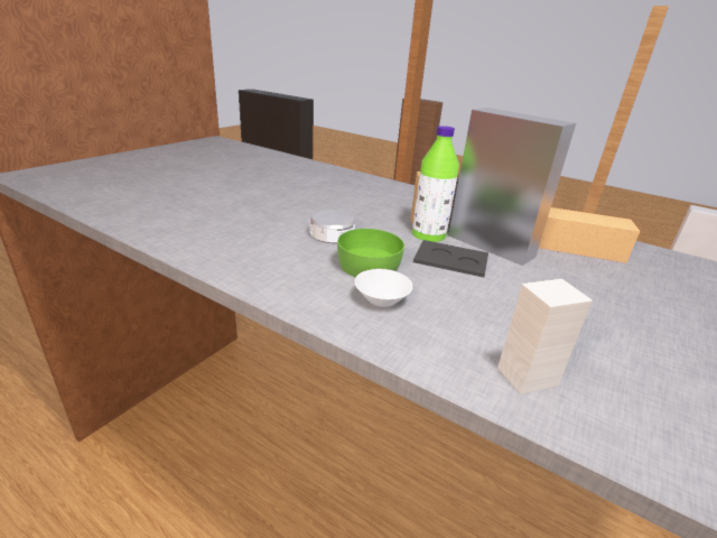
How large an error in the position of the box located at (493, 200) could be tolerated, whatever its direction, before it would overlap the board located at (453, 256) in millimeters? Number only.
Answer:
18
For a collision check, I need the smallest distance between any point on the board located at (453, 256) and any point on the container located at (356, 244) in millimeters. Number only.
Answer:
28
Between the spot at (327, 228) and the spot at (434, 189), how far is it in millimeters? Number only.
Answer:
204
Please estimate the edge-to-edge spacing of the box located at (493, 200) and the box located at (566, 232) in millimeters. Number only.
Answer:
15
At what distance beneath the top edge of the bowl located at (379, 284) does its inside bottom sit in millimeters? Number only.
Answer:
23
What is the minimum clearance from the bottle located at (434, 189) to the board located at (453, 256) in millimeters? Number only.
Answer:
14
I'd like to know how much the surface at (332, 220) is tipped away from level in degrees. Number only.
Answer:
1
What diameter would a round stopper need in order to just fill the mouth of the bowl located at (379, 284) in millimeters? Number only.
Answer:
80
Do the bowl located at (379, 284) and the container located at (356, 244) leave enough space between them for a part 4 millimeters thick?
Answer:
yep
